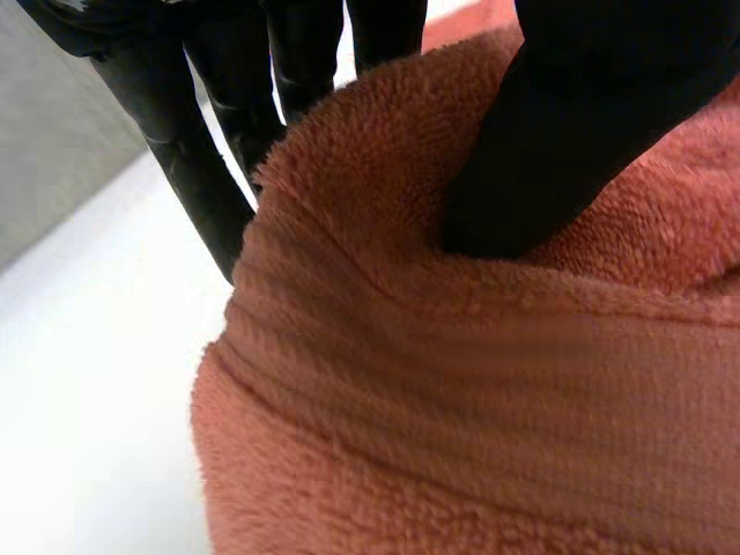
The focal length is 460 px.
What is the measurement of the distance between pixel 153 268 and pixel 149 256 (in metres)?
0.02

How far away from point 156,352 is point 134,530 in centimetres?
11.0

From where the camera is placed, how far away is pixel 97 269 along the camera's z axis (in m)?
0.40

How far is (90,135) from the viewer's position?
1.849 ft

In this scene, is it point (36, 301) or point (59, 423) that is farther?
point (36, 301)

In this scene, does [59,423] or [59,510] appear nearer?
[59,510]

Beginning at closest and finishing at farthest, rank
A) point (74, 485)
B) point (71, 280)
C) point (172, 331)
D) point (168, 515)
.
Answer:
point (168, 515) → point (74, 485) → point (172, 331) → point (71, 280)

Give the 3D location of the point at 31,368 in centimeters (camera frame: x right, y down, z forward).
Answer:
(-24.9, 6.4, 33.0)

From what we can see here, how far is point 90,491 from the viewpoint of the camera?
0.726 feet

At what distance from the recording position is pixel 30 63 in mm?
509

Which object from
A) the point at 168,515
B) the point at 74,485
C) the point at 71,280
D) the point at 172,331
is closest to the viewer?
the point at 168,515

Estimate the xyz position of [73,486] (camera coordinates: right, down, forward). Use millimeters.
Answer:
(-152, 105, 229)

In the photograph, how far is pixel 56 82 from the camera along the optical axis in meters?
0.53

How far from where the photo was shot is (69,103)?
1.776 ft

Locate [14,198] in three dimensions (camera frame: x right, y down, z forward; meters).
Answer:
(-0.418, -0.097, 0.527)

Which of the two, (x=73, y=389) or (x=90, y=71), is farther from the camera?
(x=90, y=71)

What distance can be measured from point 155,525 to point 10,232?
50.5 centimetres

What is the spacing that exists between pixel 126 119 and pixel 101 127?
0.108 feet

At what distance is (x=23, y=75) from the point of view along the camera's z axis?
1.662 feet

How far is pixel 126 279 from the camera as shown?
35.8 cm

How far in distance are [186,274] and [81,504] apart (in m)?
0.15

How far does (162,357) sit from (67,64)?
0.46 meters

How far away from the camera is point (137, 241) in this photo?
0.40 meters
